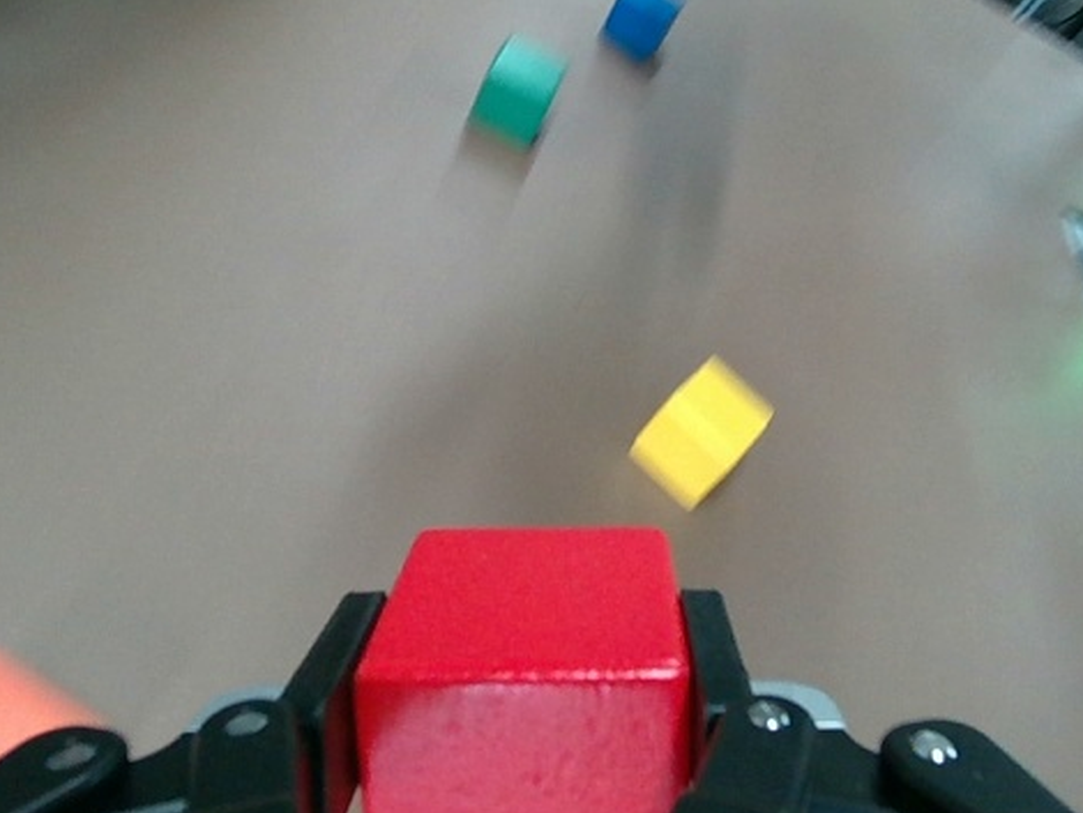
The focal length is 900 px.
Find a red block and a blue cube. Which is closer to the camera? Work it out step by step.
Red block: at (524, 671), depth ~ 13.0 cm
Blue cube: at (648, 8), depth ~ 80.2 cm
Comparison: 13.0 < 80.2
Closer to the camera: red block
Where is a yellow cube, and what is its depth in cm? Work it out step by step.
Pixel: (713, 418)
Opposite edges: (657, 482), (745, 385)
Span in pixels = sqrt((745 - 657)**2 + (482 - 385)**2) = 131 px
Physical span ~ 7.6 cm
Depth = focal length * physical span / span in pixels = 900 * 7.6 / 131 = 52.2 cm
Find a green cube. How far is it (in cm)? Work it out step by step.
Pixel: (524, 77)
Opposite edges: (498, 134), (540, 50)
Span in pixels = sqrt((540 - 498)**2 + (134 - 50)**2) = 94 px
Physical span ~ 6.8 cm
Depth = focal length * physical span / span in pixels = 900 * 6.8 / 94 = 65.1 cm
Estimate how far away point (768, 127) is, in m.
0.862
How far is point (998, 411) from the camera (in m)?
0.709
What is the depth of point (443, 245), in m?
0.569
